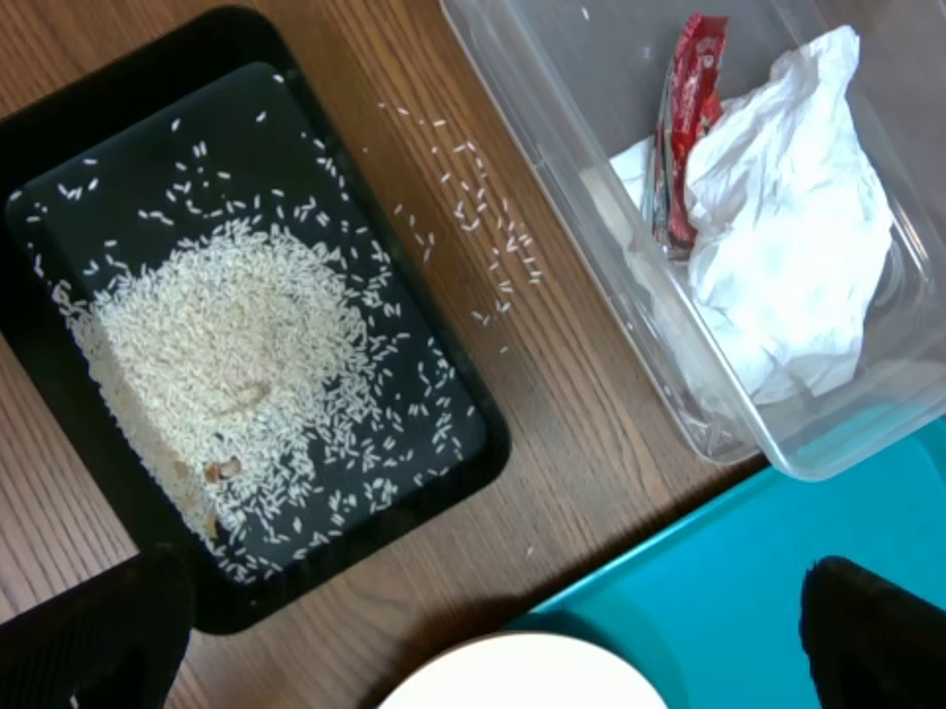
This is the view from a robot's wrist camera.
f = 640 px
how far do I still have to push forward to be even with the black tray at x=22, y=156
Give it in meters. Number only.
0.267
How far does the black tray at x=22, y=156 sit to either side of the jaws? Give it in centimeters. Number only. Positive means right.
-24.7
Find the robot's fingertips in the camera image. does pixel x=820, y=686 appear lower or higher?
lower
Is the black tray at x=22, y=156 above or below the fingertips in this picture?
above
